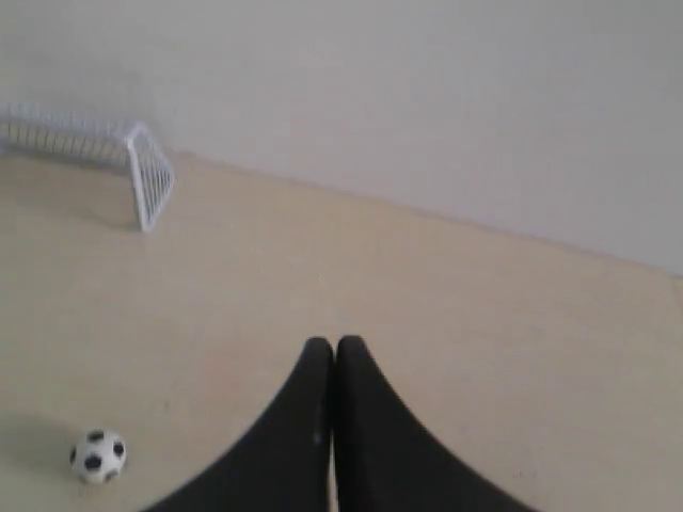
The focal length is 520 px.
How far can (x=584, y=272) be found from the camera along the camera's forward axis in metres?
0.619

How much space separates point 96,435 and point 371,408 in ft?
1.184

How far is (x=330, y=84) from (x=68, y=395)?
36.3 centimetres

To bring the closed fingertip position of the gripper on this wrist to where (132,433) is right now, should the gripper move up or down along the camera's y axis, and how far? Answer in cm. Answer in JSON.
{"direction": "down", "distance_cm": 12.1}

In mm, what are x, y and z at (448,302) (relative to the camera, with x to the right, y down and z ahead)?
(114, 71, 553)

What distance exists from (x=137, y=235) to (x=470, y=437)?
38.0 cm

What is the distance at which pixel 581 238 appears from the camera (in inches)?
24.23

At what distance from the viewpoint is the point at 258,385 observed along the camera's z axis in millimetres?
452

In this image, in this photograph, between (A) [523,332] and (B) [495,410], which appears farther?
(A) [523,332]

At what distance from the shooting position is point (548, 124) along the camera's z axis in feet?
1.688

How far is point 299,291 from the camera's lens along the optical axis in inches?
20.93

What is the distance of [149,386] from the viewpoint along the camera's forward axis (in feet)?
1.433

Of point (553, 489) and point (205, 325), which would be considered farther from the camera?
point (205, 325)

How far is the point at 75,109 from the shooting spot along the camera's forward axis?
2.047ft

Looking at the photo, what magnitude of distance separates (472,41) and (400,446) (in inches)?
17.94

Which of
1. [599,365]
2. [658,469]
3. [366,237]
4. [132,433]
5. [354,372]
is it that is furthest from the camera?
[366,237]

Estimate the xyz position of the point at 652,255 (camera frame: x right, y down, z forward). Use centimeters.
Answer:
(36.0, 2.4, 61.3)

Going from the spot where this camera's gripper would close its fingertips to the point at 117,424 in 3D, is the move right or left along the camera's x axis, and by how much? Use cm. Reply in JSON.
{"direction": "left", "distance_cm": 17.2}

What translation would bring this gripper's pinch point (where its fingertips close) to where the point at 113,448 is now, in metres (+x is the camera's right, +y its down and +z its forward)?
(-0.156, 0.116, 0.247)

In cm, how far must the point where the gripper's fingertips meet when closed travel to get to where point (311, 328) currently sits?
38.7

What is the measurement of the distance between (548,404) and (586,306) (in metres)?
0.147

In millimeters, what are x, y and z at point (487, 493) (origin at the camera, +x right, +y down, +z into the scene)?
(17, 31, 63)

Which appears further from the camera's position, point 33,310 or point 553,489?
point 33,310

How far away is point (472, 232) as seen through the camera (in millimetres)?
639

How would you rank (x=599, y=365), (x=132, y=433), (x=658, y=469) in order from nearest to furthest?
(x=132, y=433), (x=658, y=469), (x=599, y=365)

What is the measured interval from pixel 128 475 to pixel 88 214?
11.30 inches

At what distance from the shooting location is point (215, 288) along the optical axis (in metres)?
0.518
